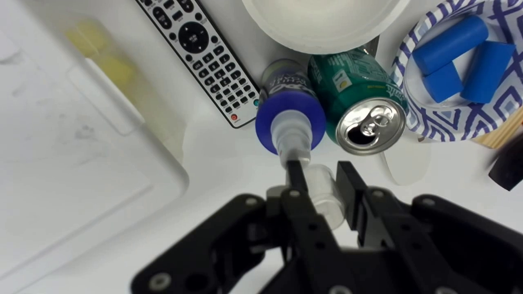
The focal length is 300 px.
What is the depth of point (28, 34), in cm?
20.0
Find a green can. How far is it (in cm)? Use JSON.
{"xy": [362, 98], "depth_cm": 21.8}
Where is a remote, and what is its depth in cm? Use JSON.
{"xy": [180, 18], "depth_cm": 28.6}
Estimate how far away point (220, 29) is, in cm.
30.6
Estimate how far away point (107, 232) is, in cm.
27.6
